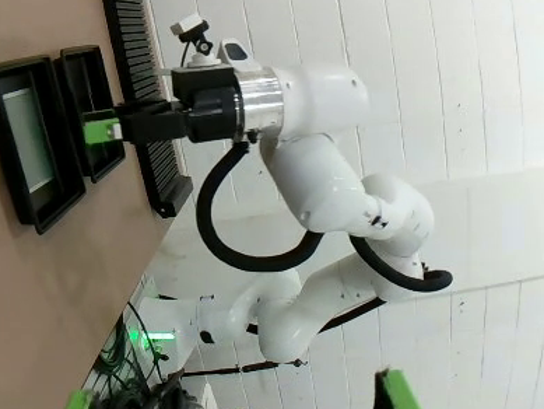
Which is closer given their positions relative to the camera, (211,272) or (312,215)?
(312,215)

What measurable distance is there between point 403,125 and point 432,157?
0.195 m

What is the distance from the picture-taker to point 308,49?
2.014 metres

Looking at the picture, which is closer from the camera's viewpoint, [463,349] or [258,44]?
[258,44]

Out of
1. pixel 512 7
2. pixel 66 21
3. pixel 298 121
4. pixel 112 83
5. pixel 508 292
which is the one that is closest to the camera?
pixel 298 121

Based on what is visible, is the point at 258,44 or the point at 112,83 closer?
the point at 112,83

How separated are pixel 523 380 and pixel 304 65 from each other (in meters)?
2.605

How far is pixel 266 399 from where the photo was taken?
259.6 centimetres

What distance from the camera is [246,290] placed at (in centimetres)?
117.6

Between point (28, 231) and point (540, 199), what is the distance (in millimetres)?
2163

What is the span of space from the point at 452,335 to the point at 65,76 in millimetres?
2303

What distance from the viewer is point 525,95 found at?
2.009m

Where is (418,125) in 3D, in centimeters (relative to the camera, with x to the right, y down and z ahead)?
(62.7, -34.1, 208.4)

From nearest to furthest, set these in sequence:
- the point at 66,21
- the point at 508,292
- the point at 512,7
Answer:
the point at 66,21, the point at 512,7, the point at 508,292

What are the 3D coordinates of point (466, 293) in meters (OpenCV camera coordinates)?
(0.952, 0.423, 2.318)

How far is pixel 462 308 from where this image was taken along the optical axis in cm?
234.8

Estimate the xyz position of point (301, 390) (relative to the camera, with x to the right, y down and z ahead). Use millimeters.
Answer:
(161, 982, 2559)

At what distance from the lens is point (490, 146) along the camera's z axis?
6.851 ft

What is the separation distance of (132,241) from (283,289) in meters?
0.441

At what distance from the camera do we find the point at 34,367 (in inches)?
19.19

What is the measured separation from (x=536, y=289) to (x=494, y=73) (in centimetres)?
109.6

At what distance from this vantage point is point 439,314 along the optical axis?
2.364 metres

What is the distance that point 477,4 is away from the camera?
190.2cm
